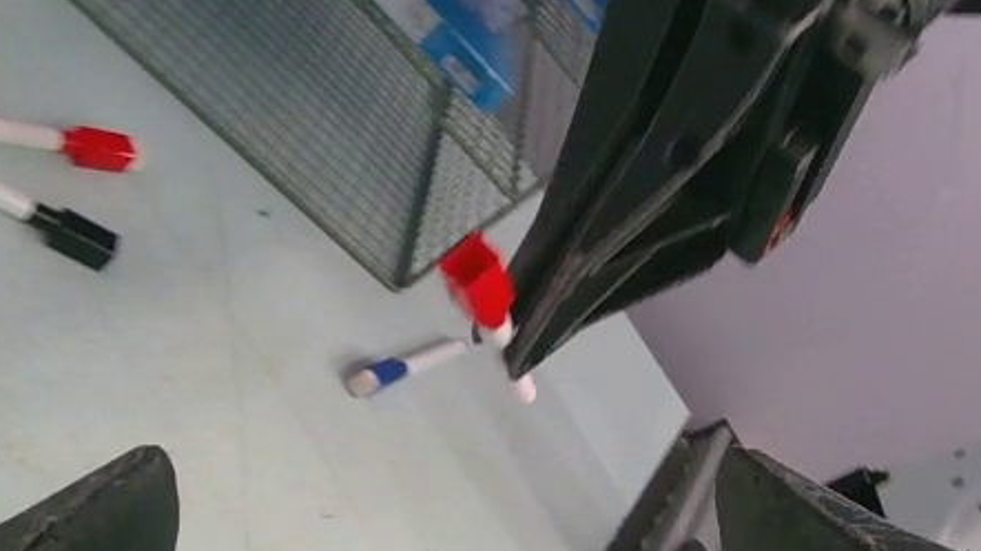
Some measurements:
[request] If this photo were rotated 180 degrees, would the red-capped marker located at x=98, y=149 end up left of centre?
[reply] no
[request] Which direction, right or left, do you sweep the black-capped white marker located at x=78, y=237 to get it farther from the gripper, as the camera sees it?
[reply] left
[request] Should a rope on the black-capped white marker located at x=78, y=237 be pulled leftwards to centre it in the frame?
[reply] no
